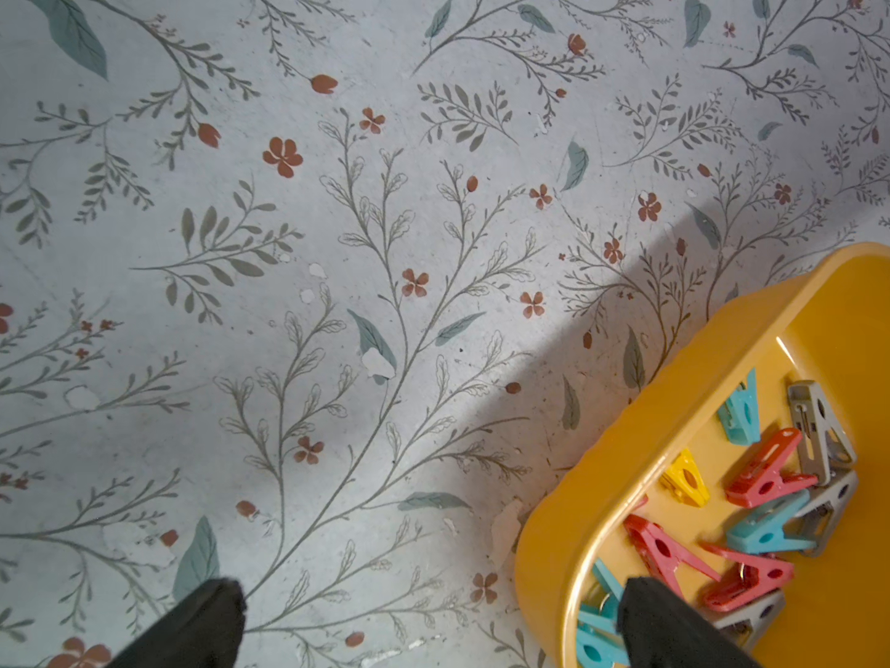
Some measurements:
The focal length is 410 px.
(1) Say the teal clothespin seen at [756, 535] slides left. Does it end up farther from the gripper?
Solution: Nope.
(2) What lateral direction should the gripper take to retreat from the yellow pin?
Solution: left
